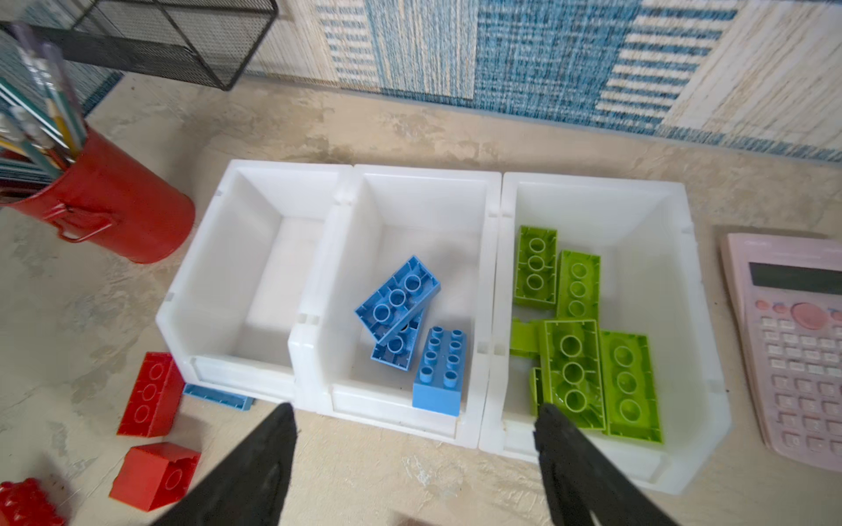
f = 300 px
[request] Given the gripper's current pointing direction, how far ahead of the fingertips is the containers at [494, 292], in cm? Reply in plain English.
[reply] The approach-axis offset between the TCP and the containers at [494, 292] is 9.9 centimetres.
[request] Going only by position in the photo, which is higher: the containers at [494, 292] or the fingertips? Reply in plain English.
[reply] In the photo, the containers at [494, 292] appears higher than the fingertips.
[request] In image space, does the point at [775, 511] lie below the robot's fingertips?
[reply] Yes.
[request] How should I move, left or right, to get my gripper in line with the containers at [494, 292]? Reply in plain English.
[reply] In the photo, the containers at [494, 292] is found to the right of the gripper.
